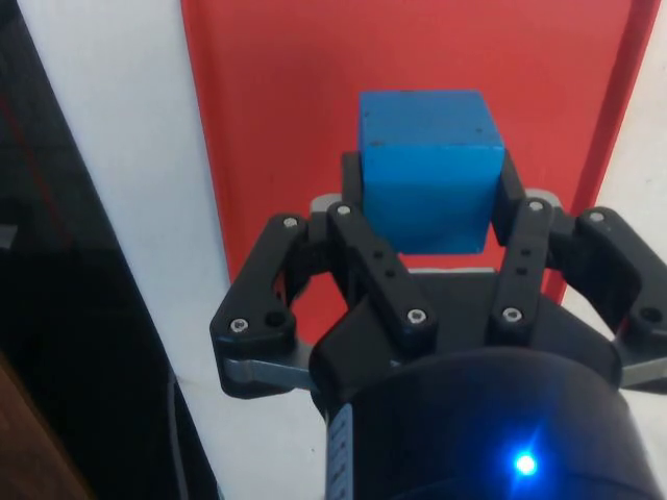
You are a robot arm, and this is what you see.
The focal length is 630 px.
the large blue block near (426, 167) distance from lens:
20 centimetres
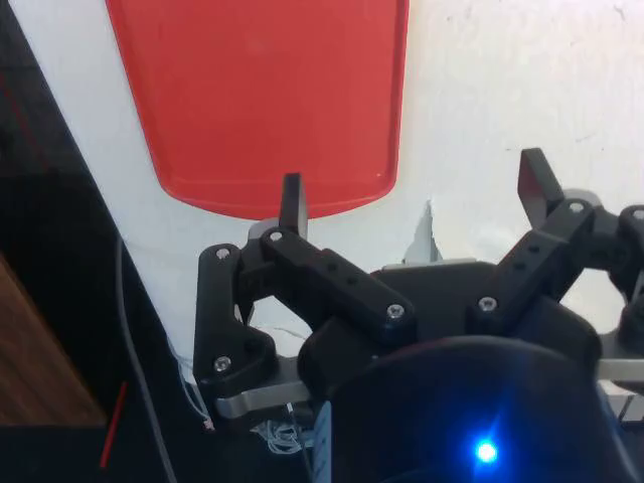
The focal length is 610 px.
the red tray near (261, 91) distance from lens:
60 centimetres
